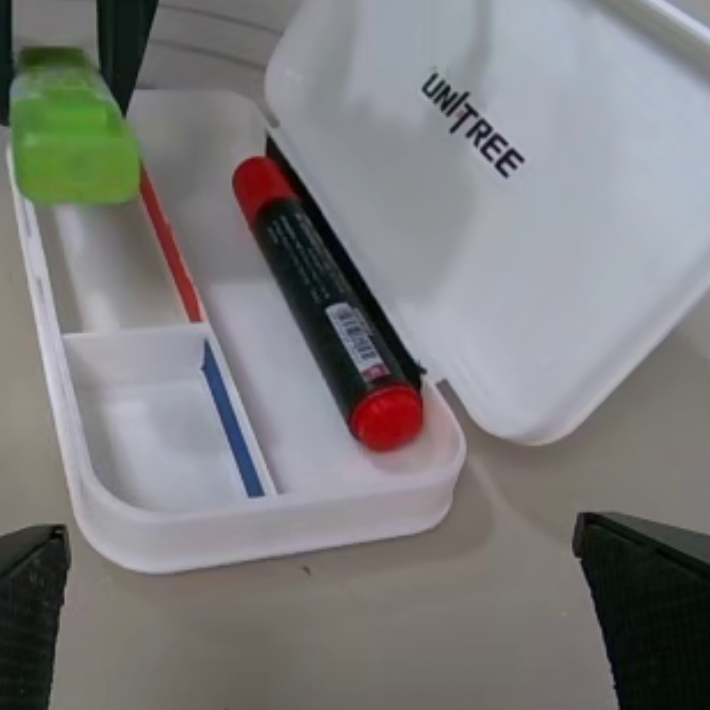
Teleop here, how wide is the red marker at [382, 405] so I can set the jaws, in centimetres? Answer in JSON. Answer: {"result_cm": 1.6}
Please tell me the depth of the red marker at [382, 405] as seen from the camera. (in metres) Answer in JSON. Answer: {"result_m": 0.211}
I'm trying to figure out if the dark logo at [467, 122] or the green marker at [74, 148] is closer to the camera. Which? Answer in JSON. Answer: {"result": "green marker"}
